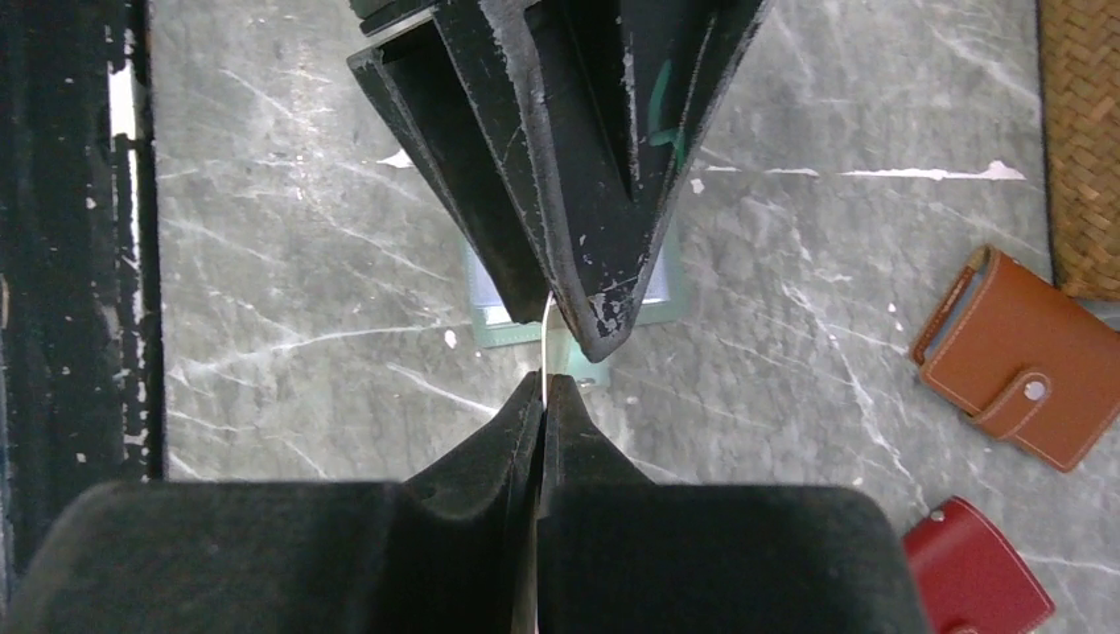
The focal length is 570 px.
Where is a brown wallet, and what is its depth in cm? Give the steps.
Location: (1016, 353)
Endpoints: (980, 429), (1069, 300)
Apparent size = sqrt((1069 - 980)^2 + (429 - 300)^2) = 157 px
Real size: about 8.0 cm
Depth = focal length * real size / apparent size = 570 * 8.0 / 157 = 29.0 cm
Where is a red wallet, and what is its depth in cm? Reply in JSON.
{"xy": [985, 597], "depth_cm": 29.1}
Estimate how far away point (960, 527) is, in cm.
29.1
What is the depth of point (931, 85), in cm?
29.1
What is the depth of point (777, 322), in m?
0.293
